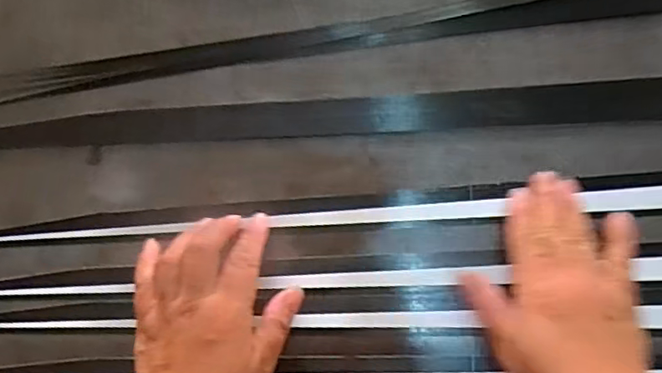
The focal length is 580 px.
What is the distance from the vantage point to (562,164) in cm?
42.0

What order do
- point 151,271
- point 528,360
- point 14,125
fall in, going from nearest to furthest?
1. point 528,360
2. point 151,271
3. point 14,125

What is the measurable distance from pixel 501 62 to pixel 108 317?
0.347 m

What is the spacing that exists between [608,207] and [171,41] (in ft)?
1.113

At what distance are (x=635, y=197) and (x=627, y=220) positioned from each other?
0.020 m

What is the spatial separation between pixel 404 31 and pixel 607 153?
17.3 centimetres

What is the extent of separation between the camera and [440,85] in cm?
43.5

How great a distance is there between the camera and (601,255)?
0.386 meters

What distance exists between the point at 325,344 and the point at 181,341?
9.6cm

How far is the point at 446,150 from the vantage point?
0.431 meters

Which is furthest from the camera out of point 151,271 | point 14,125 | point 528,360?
point 14,125

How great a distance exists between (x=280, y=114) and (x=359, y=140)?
6.1 centimetres

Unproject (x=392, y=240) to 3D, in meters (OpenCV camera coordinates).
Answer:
(0.044, 0.038, 0.415)

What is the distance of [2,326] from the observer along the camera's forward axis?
1.378 ft

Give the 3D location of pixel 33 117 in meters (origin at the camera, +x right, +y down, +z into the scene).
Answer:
(-0.221, -0.051, 0.430)

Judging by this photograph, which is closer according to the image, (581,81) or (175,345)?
(175,345)

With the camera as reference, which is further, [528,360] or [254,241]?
[254,241]

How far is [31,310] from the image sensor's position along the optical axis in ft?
1.397

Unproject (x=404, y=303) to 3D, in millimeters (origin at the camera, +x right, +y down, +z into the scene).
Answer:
(50, 80, 405)

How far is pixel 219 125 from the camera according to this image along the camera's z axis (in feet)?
1.398

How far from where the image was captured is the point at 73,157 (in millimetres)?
430

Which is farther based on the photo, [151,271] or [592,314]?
[151,271]

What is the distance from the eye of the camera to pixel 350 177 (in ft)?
1.391
